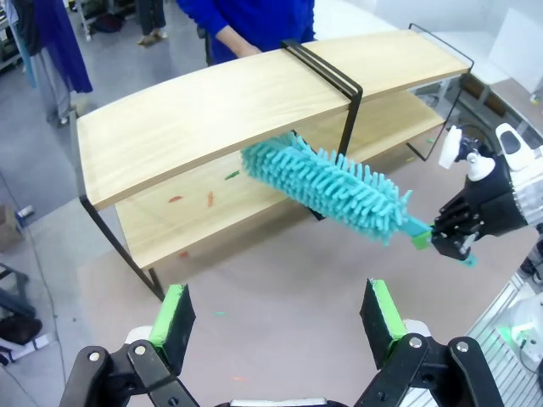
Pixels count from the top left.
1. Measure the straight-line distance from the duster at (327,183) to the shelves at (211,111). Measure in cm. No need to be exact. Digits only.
20
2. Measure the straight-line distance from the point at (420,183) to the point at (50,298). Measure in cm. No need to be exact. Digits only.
184
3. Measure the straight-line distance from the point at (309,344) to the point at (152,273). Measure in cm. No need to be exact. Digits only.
37
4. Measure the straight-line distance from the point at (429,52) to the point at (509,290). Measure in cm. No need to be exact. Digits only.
76
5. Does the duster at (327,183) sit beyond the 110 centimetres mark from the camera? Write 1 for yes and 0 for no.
0
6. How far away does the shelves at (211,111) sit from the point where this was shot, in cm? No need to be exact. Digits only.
42
